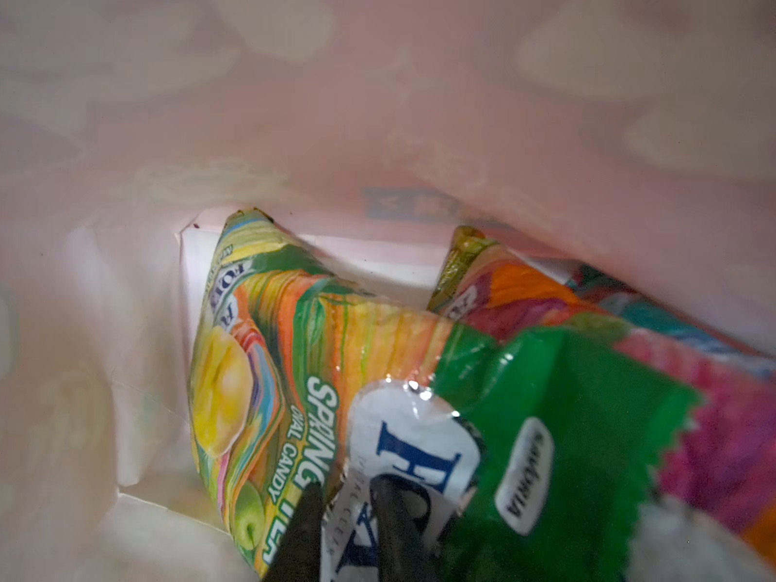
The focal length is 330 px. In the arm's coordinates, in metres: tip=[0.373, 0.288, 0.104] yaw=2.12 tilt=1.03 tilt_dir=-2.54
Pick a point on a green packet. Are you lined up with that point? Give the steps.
Green packet: pixel (403, 353)
Where the gripper would land, going straight down: (344, 500)
Offset right in the image ≈ 0.018 m
Offset up in the image ≈ 0.029 m
Image right, in the arm's axes = (cos(yaw), sin(yaw)) = (cos(2.12), sin(2.12)) = (-0.522, 0.853)
Image up, in the arm's axes = (-sin(yaw), cos(yaw)) = (-0.853, -0.522)
Move = offset right × image right + offset up × image up = 0.018 × (-0.522, 0.853) + 0.029 × (-0.853, -0.522) = (-0.034, 0.000) m
New position = tip + move = (0.373, 0.288) + (-0.034, 0.000) = (0.339, 0.288) m
Length of the move = √((-0.034)² + 0.000²) = 0.034 m
Lined up (within 0.02 m)? 0.034 ≥ 0.02, so no
